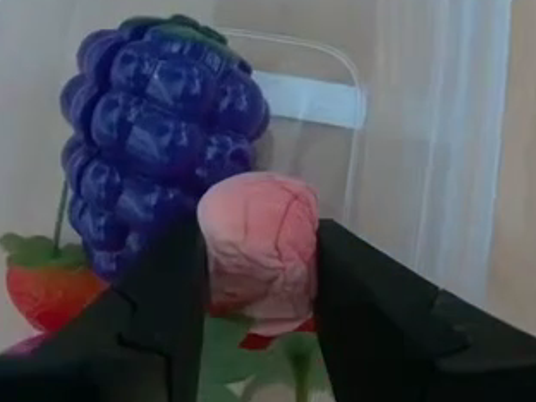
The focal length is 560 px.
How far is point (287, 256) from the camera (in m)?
0.094
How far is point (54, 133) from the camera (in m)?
0.168
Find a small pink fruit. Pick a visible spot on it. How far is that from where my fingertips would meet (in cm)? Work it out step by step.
Where the fingertips would meet: at (265, 248), depth ~ 11.0 cm
Small pink fruit: at (258, 236), depth ~ 9.5 cm
Forward = object depth - fingertip depth = 9.5 - 11.0 = -1.5 cm
Right of the fingertips ~ -0.3 cm
Down from the fingertips ~ -0.5 cm
Total distance = sqrt(forward**2 + right**2 + down**2) = sqrt((-1.5)**2 + (-0.3)**2 + (-0.5)**2) = 1.6 cm
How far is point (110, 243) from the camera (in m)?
0.119
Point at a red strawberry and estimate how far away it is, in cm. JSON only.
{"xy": [47, 287], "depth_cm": 13.2}
